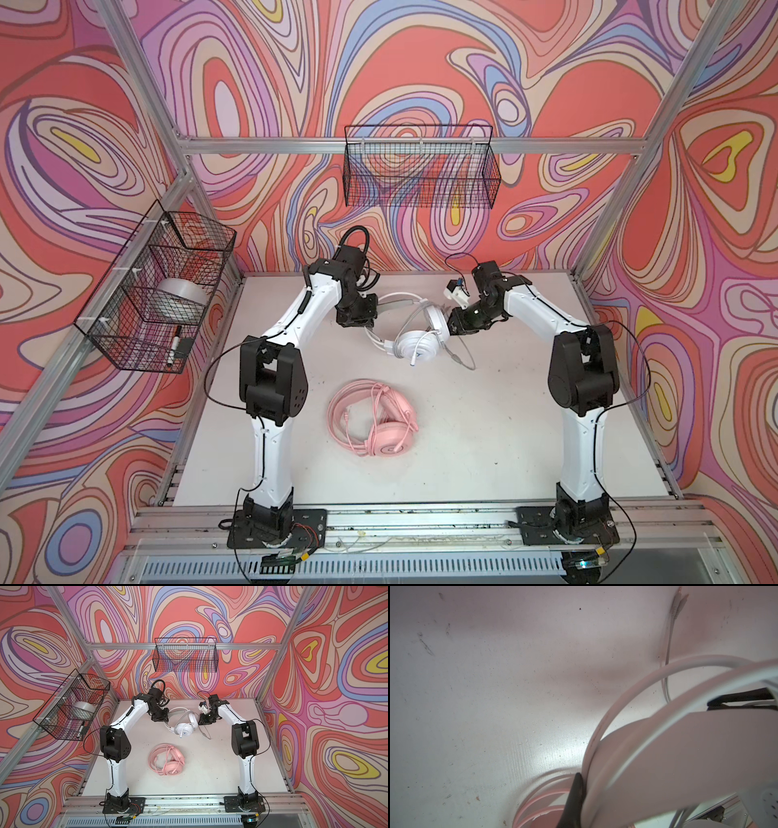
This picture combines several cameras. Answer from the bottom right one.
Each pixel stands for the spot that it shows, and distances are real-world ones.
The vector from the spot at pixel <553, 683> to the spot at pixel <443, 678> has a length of 5 inches.
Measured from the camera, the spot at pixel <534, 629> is 7 inches away.
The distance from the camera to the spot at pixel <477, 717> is 7 inches.
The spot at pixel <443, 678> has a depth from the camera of 6 inches.
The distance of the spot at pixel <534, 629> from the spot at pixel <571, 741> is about 6 inches.
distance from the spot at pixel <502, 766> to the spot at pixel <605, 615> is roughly 10 inches
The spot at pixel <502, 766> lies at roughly 8 inches from the camera.
